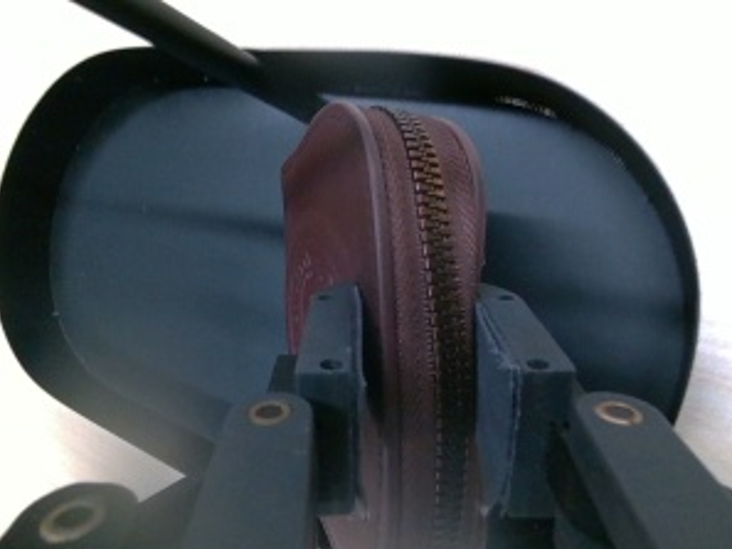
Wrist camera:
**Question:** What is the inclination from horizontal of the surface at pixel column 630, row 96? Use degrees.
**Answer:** 0

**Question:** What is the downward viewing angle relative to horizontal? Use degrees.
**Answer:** 62

